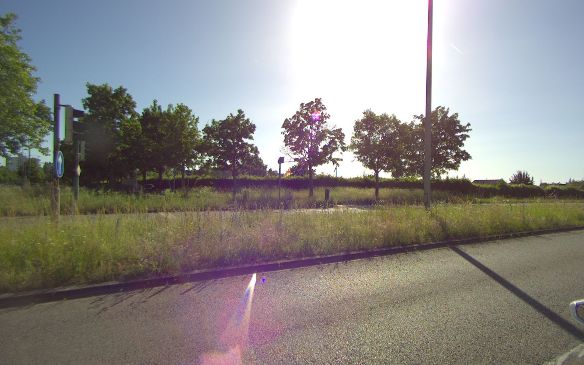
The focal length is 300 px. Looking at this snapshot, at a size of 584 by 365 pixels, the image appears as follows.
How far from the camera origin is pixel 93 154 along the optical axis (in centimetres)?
3169

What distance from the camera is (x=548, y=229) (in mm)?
10621

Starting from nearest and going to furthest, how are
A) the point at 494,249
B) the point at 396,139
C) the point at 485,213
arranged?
the point at 494,249, the point at 485,213, the point at 396,139

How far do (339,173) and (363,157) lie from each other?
12.8 meters

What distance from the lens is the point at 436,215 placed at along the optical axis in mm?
9280

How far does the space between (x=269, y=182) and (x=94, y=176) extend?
24574 mm

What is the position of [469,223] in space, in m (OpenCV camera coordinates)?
(5.30, 1.13, 9.07)

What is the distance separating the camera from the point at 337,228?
25.0 ft

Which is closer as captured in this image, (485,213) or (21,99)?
(485,213)

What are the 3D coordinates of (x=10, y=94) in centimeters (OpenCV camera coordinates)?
(-1813, -556, 1914)

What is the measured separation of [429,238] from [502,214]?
13.9ft

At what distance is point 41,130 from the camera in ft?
73.0

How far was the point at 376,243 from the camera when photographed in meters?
6.93

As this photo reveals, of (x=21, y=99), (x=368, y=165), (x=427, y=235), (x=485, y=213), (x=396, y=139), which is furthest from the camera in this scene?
(x=368, y=165)

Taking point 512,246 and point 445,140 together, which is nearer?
point 512,246

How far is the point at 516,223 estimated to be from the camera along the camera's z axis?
411 inches

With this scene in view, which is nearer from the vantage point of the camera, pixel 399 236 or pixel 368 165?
pixel 399 236

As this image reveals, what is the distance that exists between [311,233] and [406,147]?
3533cm

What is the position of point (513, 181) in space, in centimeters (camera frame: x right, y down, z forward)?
(4557, -68, 6216)

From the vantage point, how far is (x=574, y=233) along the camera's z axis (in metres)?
9.97

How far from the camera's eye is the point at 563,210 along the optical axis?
43.8 ft

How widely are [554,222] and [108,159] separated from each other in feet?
116

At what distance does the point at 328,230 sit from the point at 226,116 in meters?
26.2
